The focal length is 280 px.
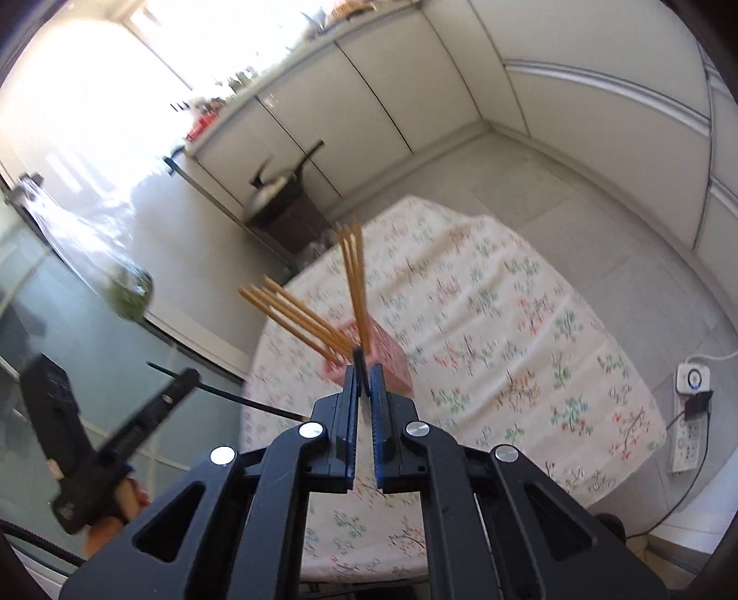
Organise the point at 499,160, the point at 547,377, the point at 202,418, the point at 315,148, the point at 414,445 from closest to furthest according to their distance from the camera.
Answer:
the point at 414,445
the point at 547,377
the point at 202,418
the point at 315,148
the point at 499,160

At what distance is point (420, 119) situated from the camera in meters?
1.070

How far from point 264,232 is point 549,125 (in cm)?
113.6

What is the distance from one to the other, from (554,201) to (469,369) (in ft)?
2.359

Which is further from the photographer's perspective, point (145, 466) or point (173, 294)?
point (173, 294)

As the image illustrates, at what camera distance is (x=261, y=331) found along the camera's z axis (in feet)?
3.189

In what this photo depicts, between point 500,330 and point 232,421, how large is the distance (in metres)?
0.567

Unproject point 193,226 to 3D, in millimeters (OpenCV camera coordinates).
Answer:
(-619, -286, 869)

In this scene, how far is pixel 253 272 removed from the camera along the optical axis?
1.097 m

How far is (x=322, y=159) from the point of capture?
3.787ft

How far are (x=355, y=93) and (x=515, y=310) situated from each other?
1109mm

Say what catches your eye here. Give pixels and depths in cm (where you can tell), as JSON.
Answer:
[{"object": "floral tablecloth", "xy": [508, 333], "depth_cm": 33.4}, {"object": "power strip", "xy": [685, 451]}, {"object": "pink perforated basket", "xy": [388, 358]}]

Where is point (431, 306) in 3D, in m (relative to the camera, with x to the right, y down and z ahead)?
(0.104, 0.002, 0.431)

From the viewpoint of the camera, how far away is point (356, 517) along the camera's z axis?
11.71 inches

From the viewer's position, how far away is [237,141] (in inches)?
39.75

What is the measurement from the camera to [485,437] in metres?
0.279

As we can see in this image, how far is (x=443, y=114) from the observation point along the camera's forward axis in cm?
105.5

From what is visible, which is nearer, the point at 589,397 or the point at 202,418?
the point at 589,397
